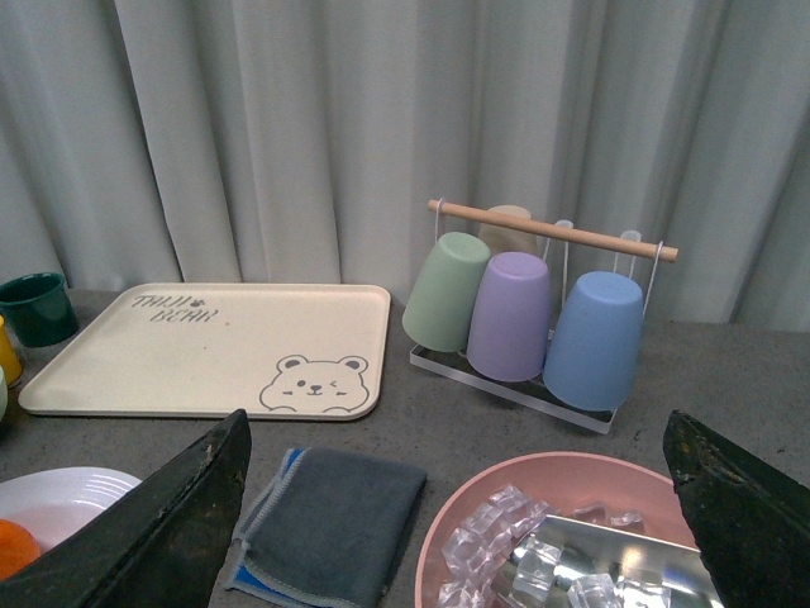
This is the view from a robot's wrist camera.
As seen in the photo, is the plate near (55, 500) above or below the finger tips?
Below.
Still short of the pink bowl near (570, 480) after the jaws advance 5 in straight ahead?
Yes.
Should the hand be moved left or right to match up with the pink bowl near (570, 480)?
right
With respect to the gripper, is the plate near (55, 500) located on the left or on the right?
left
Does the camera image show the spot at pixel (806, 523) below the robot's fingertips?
Yes.
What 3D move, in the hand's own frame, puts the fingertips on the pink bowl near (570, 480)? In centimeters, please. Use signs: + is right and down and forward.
[10.2, 19.8, 15.9]
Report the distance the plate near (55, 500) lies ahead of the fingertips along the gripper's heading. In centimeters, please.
18.9
